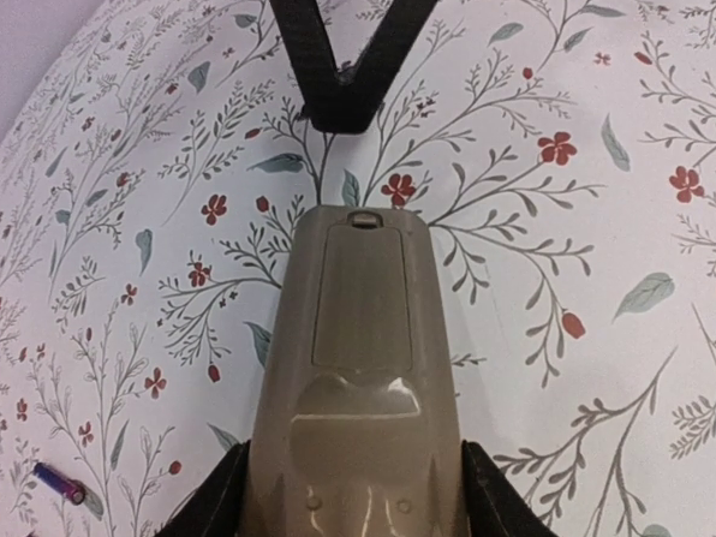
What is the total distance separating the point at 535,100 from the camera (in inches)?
6.75

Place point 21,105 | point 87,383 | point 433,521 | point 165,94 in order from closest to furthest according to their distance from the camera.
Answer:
point 433,521
point 87,383
point 165,94
point 21,105

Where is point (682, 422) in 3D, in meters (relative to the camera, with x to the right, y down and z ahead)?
(0.118, 0.057, 0.110)

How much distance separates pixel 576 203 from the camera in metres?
0.150

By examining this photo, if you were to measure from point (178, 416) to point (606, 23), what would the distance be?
0.305 metres

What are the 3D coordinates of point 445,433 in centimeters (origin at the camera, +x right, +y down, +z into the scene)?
(2.0, 3.7, 8.6)

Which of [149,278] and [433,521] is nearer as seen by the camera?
[433,521]

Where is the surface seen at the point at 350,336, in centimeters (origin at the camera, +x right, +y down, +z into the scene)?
(-0.2, 1.7, 9.8)

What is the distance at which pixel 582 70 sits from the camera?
0.558 ft

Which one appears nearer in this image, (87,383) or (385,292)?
(385,292)

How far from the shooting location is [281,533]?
66 millimetres

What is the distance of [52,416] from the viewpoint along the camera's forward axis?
190 millimetres

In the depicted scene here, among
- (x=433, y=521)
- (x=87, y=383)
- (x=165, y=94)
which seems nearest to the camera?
(x=433, y=521)

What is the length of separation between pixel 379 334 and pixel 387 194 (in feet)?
0.298

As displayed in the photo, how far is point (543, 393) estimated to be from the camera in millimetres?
131

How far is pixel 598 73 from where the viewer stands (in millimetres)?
167

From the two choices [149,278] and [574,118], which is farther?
[149,278]

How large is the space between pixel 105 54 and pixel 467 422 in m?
0.455

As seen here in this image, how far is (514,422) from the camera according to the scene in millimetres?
131

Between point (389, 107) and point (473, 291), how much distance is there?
10.2cm

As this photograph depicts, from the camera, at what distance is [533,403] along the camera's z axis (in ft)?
0.429

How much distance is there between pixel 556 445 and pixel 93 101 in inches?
16.33

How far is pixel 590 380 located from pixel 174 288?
189 millimetres
